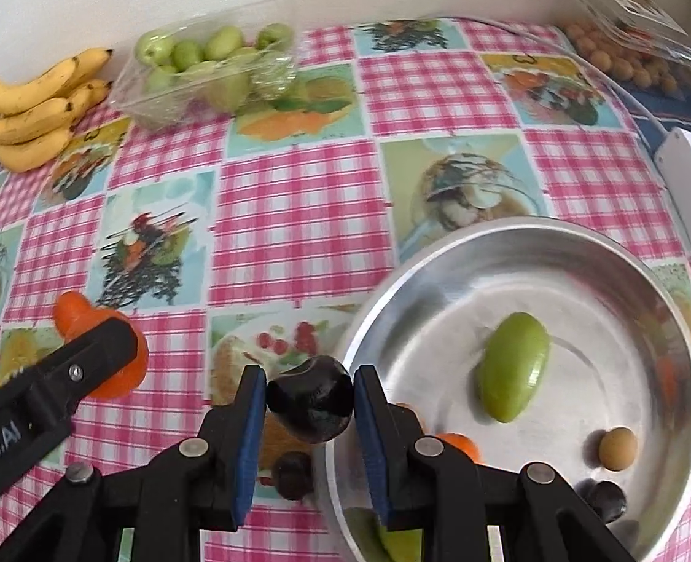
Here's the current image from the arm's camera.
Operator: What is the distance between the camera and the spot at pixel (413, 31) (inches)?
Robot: ~13.3 in.
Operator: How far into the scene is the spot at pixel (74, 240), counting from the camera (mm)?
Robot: ~281 mm.
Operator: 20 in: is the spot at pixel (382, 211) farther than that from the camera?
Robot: No.
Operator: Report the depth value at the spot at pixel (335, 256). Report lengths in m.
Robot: ~0.243 m.
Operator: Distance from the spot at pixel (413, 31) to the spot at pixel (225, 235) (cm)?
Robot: ~29.7 cm.
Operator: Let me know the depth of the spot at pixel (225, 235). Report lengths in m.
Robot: ~0.261 m.
